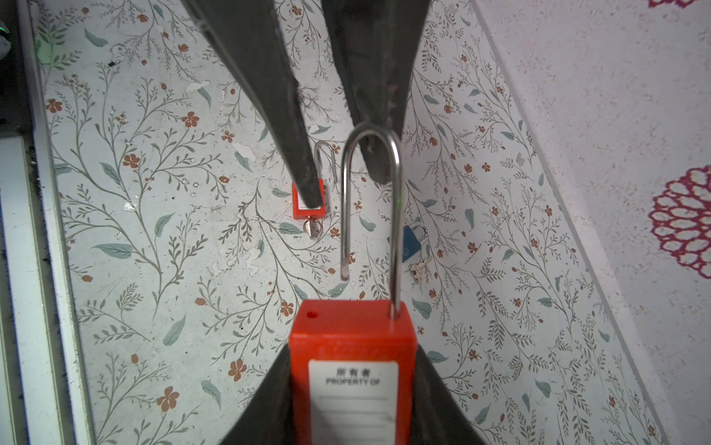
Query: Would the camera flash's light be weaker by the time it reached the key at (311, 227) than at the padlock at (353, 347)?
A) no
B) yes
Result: B
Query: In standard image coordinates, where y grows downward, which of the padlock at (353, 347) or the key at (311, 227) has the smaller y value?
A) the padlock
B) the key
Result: B
